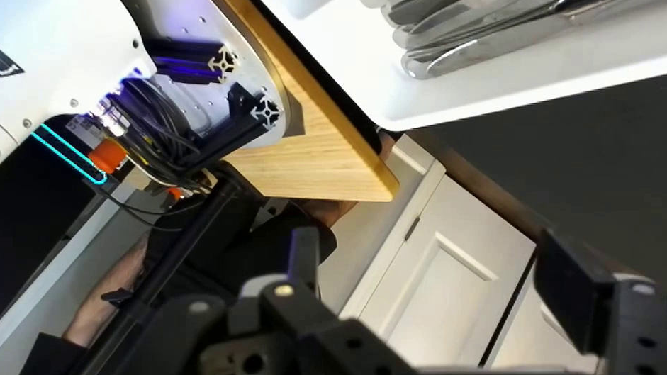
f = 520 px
Question: Estimate the distance between the camera and the spot at pixel (230, 373).
Answer: Roughly 11 centimetres from the viewpoint.

Question: Is the spot at pixel (496, 322) further away from the camera than the spot at pixel (303, 294)?
Answer: yes

Question: Estimate, in the real 3D scene, the distance from the spot at pixel (169, 312) to the spot at pixel (496, 322).
Answer: Somewhere around 191 centimetres.

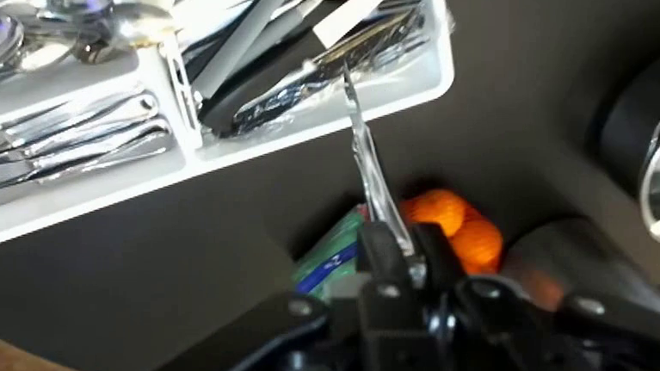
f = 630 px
Question: Estimate the distance between the camera and the spot at pixel (72, 355).
Answer: Roughly 65 centimetres from the viewpoint.

Question: Is the spot at pixel (114, 237) further away from the camera than the spot at pixel (386, 31)?
Answer: yes

Question: Estimate, in the real 3D scene, the distance from the spot at pixel (114, 237) to the spot at pixel (592, 274).
Answer: Somewhere around 47 centimetres.

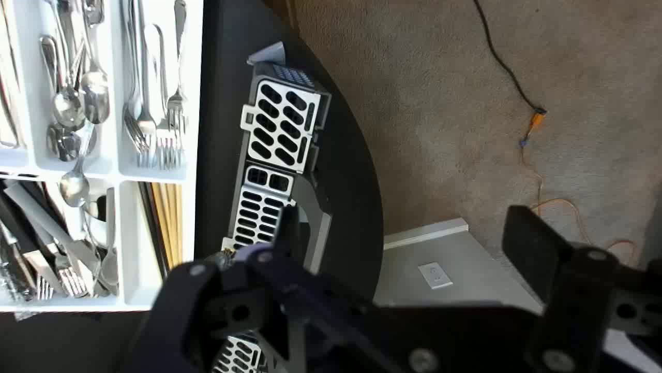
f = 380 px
Question: Estimate the distance between the camera and the spot at pixel (110, 293).
Answer: Roughly 58 centimetres from the viewpoint.

Question: Is the spot at pixel (445, 166) further away from the camera than the spot at pixel (65, 332)?
Answer: yes

Question: Estimate, in the real 3D scene, the distance from the spot at pixel (175, 63) to the spot at pixel (117, 278).
Answer: Somewhere around 33 centimetres.

